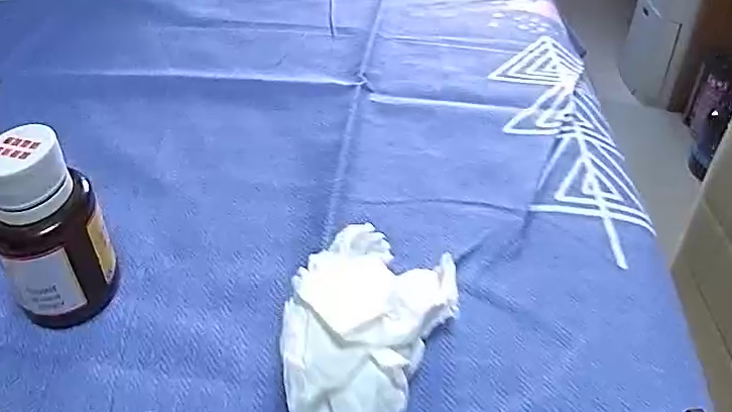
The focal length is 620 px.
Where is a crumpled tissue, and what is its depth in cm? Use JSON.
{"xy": [364, 336], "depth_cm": 17.7}
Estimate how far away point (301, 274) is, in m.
0.196
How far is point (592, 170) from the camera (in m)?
0.305
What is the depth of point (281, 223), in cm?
25.7
